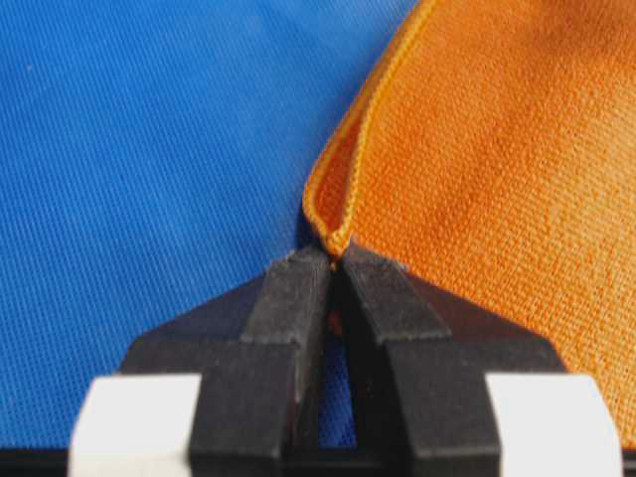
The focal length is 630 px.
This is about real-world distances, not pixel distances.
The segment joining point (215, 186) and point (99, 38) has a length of 2 inches.
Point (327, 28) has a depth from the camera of 7 inches.
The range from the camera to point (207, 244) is 6 inches.
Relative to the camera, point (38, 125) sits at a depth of 7 inches.
